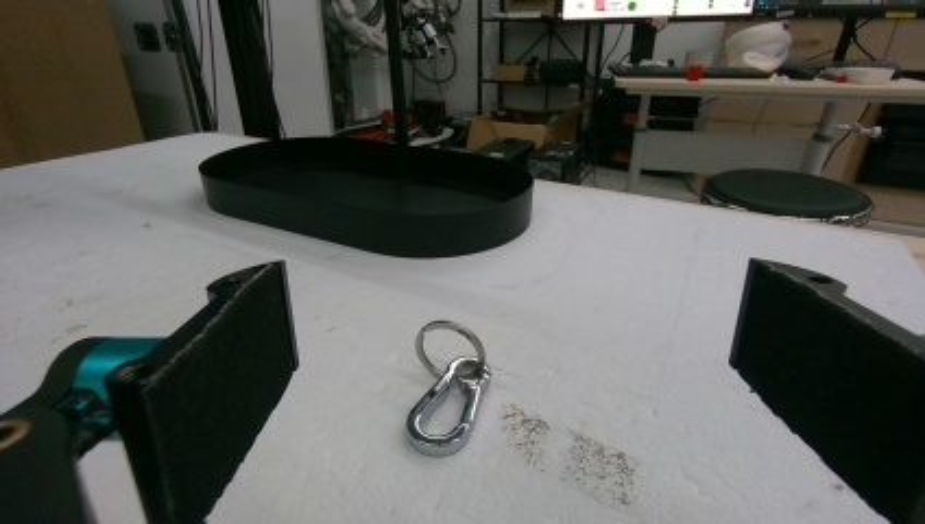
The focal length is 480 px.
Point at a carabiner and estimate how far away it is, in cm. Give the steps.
Pixel: (467, 374)
Opposite edges: (427, 393), (474, 416)
Size in pixels = √((474 − 427)² + (416 − 393)²) = 52 px
True size ≈ 2.0 cm
Depth = focal length × true size / size in pixels = 480 × 2.0 / 52 = 18.5 cm
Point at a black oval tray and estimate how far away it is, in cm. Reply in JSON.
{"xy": [419, 201], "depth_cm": 39.9}
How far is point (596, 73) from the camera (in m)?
2.973
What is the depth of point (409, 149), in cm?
43.9
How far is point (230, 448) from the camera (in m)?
0.069
